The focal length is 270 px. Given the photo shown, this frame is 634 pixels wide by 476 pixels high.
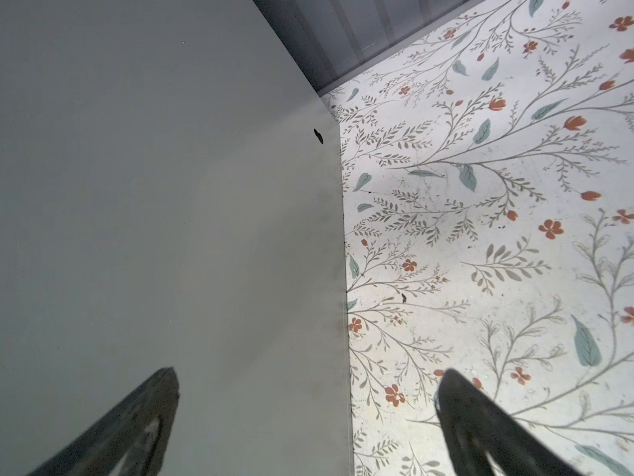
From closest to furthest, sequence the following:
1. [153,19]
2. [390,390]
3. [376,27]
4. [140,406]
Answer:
1. [140,406]
2. [153,19]
3. [390,390]
4. [376,27]

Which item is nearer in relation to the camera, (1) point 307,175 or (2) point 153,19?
(2) point 153,19

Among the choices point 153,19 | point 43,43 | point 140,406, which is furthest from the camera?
point 153,19

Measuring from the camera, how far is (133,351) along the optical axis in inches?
4.97

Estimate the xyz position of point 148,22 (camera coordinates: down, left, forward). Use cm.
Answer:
(-13.1, 11.0, 16.6)

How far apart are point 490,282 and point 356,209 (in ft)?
0.574

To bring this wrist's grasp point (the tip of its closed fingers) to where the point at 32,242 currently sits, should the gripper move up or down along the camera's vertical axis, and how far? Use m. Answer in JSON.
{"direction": "up", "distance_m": 0.047}

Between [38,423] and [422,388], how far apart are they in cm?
27.4

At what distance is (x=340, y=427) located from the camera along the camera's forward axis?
10.58 inches

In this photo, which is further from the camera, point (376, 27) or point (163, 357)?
point (376, 27)

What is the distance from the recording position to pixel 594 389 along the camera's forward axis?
0.207 metres

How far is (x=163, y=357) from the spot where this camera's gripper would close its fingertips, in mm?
87

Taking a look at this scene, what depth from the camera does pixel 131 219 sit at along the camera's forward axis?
0.136 m

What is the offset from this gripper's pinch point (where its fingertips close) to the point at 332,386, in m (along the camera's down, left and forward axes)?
(0.090, -0.019, 0.174)

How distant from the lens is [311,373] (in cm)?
24.5

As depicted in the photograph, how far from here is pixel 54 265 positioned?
107 millimetres

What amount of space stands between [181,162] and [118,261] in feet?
0.233

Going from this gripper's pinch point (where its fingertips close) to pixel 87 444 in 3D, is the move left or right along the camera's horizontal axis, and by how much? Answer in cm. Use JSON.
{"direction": "left", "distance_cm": 4.9}

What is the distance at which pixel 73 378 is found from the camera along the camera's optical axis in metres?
0.106

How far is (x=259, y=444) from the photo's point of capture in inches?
7.11

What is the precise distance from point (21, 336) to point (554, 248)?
1.162 ft

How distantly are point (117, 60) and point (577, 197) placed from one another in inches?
14.46

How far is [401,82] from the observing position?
0.404 meters

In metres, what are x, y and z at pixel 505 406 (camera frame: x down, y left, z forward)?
(0.130, -0.155, 0.230)

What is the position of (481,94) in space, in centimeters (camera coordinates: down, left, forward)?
(-16.4, -20.0, 32.9)

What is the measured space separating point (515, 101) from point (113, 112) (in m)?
0.380

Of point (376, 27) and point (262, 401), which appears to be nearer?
point (262, 401)
